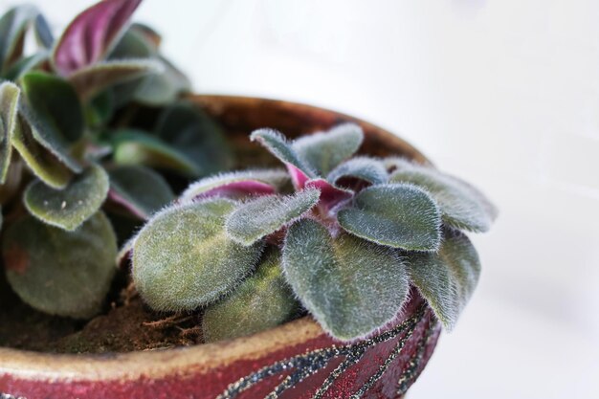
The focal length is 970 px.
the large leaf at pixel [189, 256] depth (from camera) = 30 cm.
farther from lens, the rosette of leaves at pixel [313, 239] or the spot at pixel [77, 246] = The spot at pixel [77, 246].
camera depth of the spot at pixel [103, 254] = 36 cm.
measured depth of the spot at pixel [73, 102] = 38 cm.
